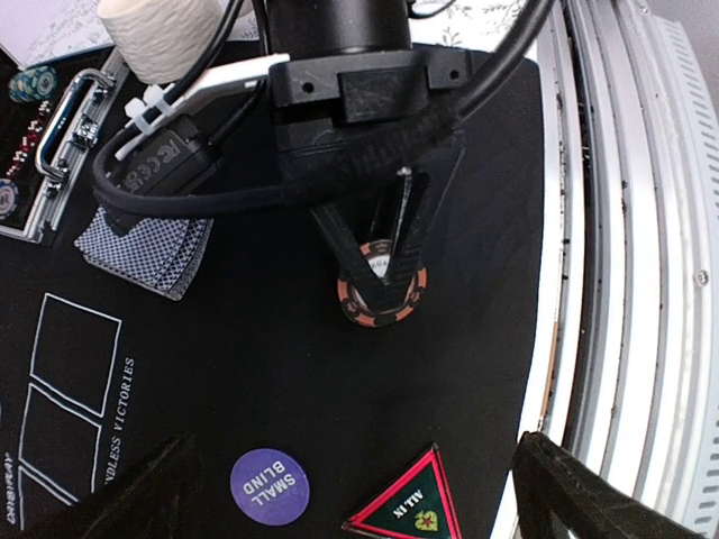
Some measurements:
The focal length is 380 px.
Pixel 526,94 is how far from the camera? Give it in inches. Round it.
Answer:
Roughly 9 inches from the viewpoint.
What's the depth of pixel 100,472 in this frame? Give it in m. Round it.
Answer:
I'd say 0.20 metres.
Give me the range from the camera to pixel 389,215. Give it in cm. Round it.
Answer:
It's about 17 centimetres away.
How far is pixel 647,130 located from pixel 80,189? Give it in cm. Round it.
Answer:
Around 46 centimetres.
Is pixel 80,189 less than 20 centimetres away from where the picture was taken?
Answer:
No
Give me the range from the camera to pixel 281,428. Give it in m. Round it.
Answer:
It's 0.20 metres away.
